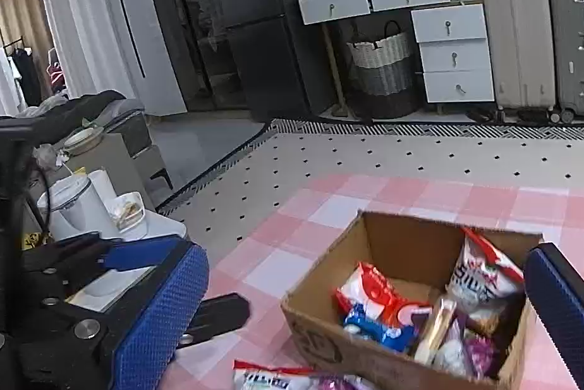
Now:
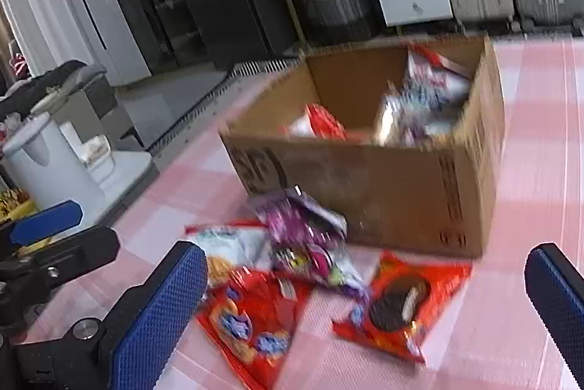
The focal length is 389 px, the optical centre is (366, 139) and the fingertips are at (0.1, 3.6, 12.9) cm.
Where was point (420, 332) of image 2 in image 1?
out of view
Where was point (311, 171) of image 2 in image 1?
[365, 359]
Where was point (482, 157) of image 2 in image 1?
[518, 375]
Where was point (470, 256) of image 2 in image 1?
out of view
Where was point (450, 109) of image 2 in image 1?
[496, 302]
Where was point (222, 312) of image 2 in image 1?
out of view
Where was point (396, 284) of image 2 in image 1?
out of view
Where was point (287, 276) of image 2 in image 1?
out of view
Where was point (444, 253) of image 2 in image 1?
out of view
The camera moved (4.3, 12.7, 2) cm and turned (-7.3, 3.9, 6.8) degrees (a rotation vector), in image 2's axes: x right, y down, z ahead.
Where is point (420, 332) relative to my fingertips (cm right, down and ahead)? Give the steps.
Match in image 1: out of view, so can't triangulate
Estimated depth: about 23.8 cm
Right of the camera: about 3.7 cm
Down from the camera: about 13.0 cm
From the fingertips = (right, down, depth) - fingertips = (3.7, 13.0, 23.8) - (0.1, 3.6, 12.9) = (3.6, 9.4, 10.9) cm
Between the fingers? no
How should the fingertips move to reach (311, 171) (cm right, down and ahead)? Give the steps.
Match in image 1: (365, 359)
Lens distortion: too large to triangulate
Estimated depth: about 29.3 cm
Right of the camera = (x - centre x) * depth / focal length = (311 - 366) * 29.3 / 389 = -4.1 cm
Down from the camera = (y - centre y) * depth / focal length = (171 - 139) * 29.3 / 389 = 2.4 cm
From the fingertips = (right, down, depth) - fingertips = (-4.1, 2.4, 29.3) - (0.1, 3.6, 12.9) = (-4.2, -1.2, 16.4) cm
Between the fingers? no
